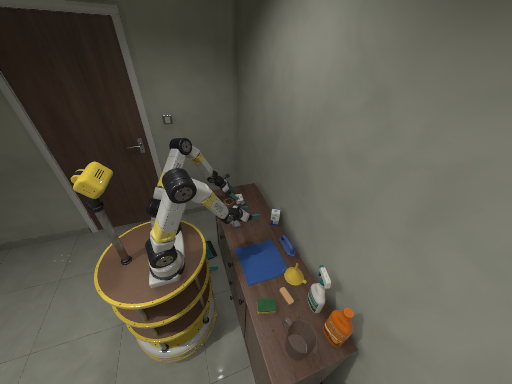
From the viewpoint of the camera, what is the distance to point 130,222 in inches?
98.50

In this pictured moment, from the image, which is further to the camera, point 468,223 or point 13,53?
point 13,53

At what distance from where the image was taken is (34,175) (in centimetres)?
186.1

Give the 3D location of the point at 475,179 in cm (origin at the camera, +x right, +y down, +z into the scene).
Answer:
(49.8, -2.8, 46.1)

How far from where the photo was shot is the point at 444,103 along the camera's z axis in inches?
19.32

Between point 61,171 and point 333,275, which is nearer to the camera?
point 333,275

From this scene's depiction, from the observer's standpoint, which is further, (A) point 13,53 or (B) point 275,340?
(A) point 13,53

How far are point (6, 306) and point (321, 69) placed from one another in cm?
294.8

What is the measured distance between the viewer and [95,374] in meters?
1.41

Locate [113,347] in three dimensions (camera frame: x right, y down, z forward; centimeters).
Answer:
(-107.7, 117.6, 153.9)

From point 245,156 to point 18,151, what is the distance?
194.6 cm

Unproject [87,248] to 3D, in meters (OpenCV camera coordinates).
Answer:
(-1.835, 0.615, 2.216)

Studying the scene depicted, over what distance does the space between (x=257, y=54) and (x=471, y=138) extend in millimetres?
1387

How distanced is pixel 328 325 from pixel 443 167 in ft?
2.62

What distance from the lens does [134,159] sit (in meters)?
2.08

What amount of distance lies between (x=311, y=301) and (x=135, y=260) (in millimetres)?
975

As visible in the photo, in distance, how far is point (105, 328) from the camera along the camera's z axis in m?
1.63

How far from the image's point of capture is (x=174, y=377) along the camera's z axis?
1422 mm

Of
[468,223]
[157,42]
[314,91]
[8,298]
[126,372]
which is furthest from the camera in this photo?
[8,298]

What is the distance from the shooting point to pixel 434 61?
0.49m

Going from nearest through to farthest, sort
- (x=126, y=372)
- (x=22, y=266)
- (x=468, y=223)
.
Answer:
(x=468, y=223) → (x=126, y=372) → (x=22, y=266)

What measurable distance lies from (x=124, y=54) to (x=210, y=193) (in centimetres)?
155.8

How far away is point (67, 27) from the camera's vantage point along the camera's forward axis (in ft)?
4.64
